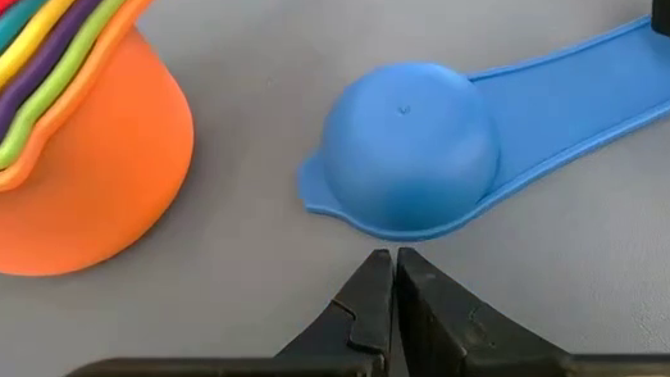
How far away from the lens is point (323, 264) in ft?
0.394

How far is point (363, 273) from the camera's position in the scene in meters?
0.088

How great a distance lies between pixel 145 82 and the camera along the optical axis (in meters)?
0.113

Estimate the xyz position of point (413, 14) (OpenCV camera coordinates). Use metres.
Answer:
(0.031, -0.067, 0.163)

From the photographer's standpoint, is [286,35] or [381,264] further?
[286,35]

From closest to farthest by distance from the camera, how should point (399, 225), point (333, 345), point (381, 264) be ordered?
point (333, 345) → point (381, 264) → point (399, 225)

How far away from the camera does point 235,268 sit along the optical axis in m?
0.126

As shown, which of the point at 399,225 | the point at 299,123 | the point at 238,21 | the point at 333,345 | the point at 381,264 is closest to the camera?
the point at 333,345

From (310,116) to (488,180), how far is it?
66 mm

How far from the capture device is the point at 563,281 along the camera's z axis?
10.3 centimetres

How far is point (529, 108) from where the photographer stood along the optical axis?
0.413 feet

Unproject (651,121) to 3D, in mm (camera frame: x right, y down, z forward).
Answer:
(93, -20, 117)

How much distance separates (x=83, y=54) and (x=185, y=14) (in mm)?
110

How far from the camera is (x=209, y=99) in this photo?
16.4 cm

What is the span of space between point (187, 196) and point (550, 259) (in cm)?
11.5

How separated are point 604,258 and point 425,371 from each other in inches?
2.47

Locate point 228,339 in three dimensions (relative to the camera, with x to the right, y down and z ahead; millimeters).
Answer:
(-29, 42, 116)

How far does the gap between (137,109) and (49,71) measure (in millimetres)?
22

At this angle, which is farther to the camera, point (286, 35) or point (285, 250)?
point (286, 35)

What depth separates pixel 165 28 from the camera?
0.192 metres

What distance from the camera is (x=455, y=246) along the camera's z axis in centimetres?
11.4

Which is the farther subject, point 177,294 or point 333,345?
point 177,294
